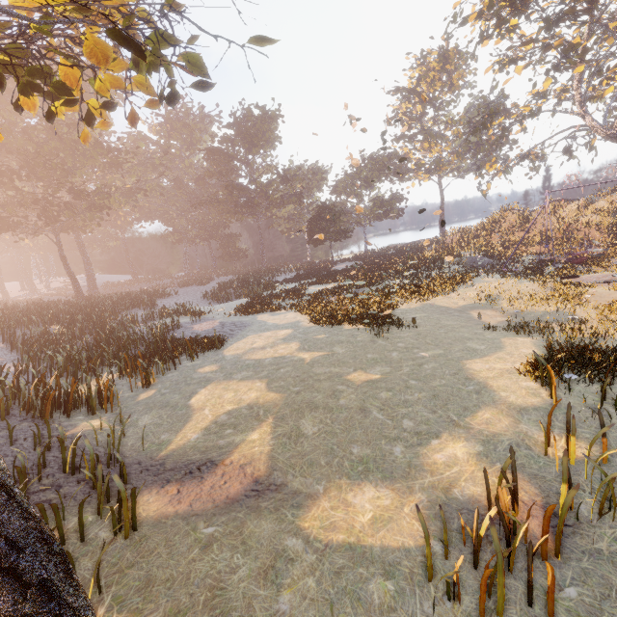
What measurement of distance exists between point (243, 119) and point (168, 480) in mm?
57427

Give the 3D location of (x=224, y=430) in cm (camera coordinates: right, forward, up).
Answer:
(-222, 810, -320)

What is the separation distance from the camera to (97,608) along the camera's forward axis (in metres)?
3.94

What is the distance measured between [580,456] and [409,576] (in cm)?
404

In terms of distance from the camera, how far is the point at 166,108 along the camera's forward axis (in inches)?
2362

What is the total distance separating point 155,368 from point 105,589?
413 inches

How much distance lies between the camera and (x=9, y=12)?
4.42m

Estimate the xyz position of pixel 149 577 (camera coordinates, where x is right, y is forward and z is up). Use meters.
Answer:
(-2.22, 4.32, -3.77)

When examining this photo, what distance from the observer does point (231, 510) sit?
216 inches

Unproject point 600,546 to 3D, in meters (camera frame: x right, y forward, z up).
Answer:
(4.00, 4.23, -3.26)

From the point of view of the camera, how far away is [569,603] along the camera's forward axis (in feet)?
12.1

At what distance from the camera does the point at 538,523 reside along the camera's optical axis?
467 centimetres

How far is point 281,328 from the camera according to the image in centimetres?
1697

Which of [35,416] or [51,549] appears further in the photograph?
[35,416]

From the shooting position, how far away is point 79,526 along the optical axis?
15.9 feet

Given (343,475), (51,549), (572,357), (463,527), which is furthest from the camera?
(572,357)

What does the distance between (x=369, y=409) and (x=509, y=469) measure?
325cm

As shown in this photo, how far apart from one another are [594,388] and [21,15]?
13.0 m

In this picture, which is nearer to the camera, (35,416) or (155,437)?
(155,437)

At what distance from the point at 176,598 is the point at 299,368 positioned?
7521 millimetres

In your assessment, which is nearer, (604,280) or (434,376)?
(434,376)

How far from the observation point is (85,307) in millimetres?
28578

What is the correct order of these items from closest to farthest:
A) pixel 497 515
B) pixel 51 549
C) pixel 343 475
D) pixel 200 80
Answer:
pixel 51 549 < pixel 497 515 < pixel 343 475 < pixel 200 80
